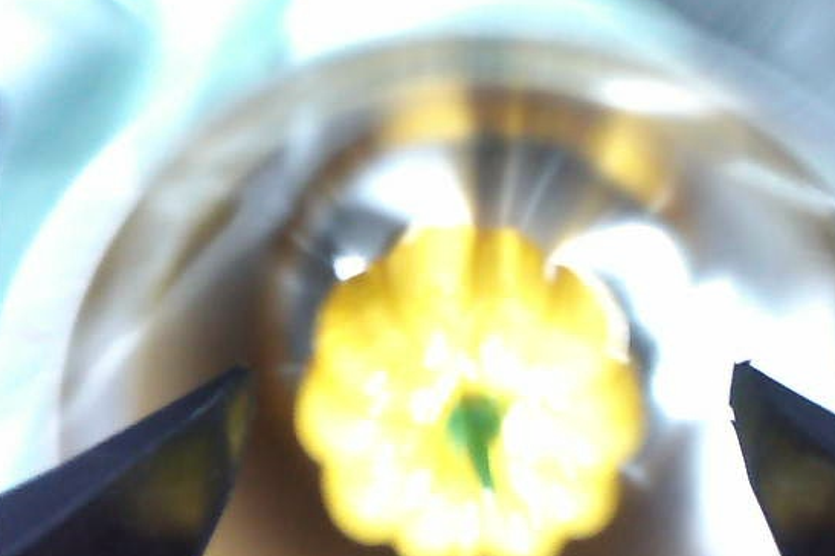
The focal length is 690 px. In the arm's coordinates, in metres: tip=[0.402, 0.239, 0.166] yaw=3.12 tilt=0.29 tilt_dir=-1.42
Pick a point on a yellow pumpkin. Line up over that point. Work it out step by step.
Yellow pumpkin: pixel (472, 391)
Where the gripper would land: (501, 349)
Error right in the picture ≈ -0.007 m
Error up in the picture ≈ -0.009 m
Picture right, in the arm's axes = (cos(yaw), sin(yaw)) = (cos(3.12), sin(3.12)) = (-1.000, 0.022)
Picture up, in the arm's axes = (-sin(yaw), cos(yaw)) = (-0.022, -1.000)
Move = error right · picture right + error up · picture up = -0.007 · (-1.000, 0.022) + (-0.009) · (-0.022, -1.000) = (0.007, 0.009) m
Target = tip + move = (0.402, 0.239) + (0.007, 0.009) = (0.409, 0.248) m
Distance to move = √(0.007² + 0.009²) = 0.011 m
Lined up before the move (within 0.02 m)? 0.011 < 0.02, so yes
